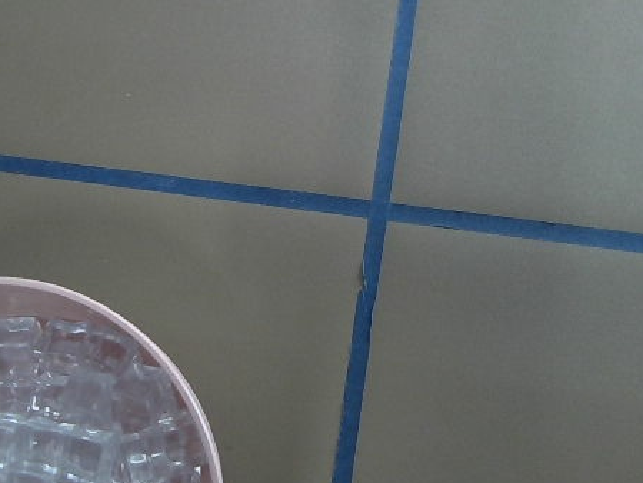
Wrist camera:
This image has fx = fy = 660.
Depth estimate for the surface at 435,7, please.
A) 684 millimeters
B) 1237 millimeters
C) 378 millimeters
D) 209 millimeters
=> C
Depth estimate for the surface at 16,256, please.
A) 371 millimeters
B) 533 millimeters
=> A
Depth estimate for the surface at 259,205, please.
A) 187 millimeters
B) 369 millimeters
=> B
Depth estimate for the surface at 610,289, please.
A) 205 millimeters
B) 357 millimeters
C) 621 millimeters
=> B
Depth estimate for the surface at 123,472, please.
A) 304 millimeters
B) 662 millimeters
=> A
